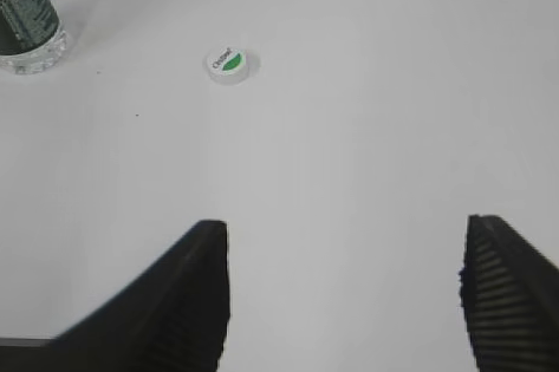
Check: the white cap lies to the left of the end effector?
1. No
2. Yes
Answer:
2
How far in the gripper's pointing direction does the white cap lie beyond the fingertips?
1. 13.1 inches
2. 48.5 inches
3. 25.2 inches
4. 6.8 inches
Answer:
1
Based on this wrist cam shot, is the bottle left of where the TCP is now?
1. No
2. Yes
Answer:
2
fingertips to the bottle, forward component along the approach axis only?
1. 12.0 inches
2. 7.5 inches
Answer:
1
